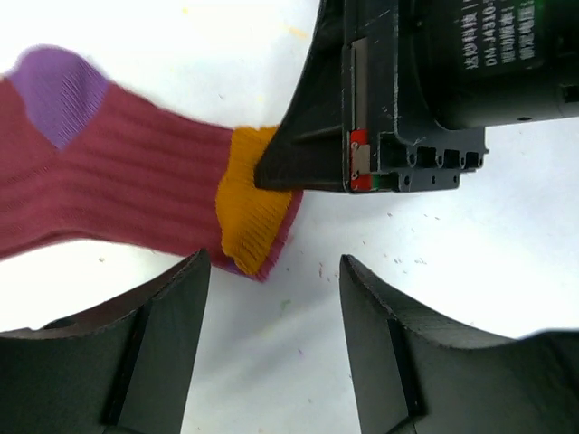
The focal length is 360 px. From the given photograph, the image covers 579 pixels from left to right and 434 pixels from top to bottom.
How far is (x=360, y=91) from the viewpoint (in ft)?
0.375

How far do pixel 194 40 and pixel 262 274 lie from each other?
0.145 metres

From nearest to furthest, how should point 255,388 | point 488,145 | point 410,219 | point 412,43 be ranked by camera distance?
1. point 412,43
2. point 255,388
3. point 410,219
4. point 488,145

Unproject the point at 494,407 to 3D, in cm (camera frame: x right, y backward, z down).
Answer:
(2.6, -4.4, 2.4)

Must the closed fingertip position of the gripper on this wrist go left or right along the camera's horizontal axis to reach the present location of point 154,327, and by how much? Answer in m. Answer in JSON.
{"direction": "left", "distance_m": 0.028}

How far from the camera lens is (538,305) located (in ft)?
0.910

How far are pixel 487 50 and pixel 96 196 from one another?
17.3 centimetres

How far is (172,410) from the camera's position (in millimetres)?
104

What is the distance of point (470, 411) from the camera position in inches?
1.94

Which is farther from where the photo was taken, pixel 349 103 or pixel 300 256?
pixel 300 256

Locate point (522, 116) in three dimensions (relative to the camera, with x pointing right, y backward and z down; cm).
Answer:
(7.0, -10.4, -3.1)

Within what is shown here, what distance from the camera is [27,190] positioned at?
16.6cm

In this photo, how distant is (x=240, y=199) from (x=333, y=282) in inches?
3.18

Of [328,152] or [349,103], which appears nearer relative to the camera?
[349,103]

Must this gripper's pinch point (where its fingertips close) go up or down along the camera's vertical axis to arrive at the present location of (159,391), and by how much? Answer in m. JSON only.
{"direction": "down", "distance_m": 0.029}

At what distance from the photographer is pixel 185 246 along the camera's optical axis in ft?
0.621

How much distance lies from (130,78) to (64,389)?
0.183 m

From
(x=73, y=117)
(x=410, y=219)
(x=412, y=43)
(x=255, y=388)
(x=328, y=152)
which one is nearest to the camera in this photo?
(x=412, y=43)

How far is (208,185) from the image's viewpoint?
0.195 meters

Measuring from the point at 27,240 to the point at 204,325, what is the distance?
97mm

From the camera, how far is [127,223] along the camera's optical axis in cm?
17.9

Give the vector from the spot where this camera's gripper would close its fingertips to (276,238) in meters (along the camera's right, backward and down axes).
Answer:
(-0.001, -0.050, -0.007)

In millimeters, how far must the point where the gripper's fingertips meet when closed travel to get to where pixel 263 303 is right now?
67

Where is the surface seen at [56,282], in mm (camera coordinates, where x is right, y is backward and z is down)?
(-116, -175, 32)

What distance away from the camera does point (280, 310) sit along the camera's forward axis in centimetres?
21.1

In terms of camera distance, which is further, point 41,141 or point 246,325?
point 246,325

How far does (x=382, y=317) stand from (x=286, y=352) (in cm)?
14.0
